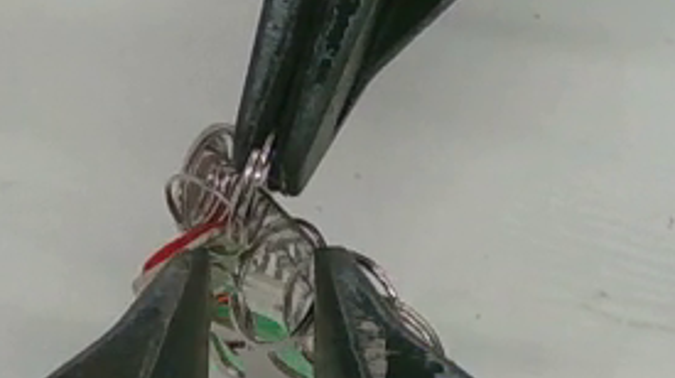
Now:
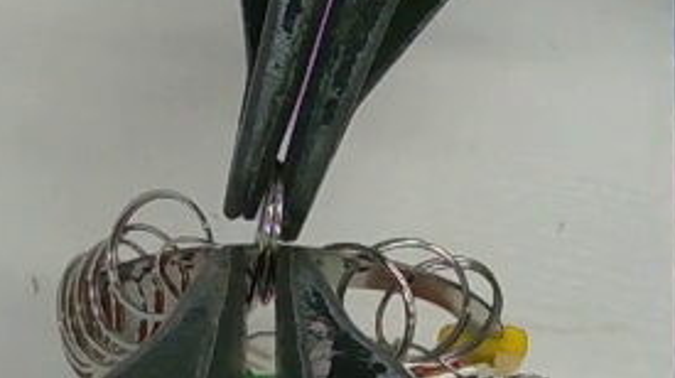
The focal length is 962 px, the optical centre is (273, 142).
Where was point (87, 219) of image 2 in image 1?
hidden
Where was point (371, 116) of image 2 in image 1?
[476, 112]
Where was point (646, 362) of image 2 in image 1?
out of view
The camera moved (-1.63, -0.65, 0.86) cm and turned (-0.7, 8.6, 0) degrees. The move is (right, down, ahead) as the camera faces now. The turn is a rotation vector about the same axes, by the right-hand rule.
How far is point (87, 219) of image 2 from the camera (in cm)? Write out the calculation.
In image 1: hidden, so can't triangulate
Depth ~ 35.5 cm
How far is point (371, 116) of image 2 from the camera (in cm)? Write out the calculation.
In image 1: (476, 112)
Lens distortion: small
With the camera's turn undone = (476, 112) rotated by (0.7, -8.6, 0) degrees = (329, 101)
Disparity in x = 329 - 371 = -42 px
Pixels from centre = 329 - 273 = 56 px
Depth = (focal length * move right - pixels from centre * move ahead) / disparity = (962 * (-1.63) - 56 * 0.86) / (-42) = (-1568.06 - 48.16) / (-42) = -1616.22 / (-42) = 38.5 cm
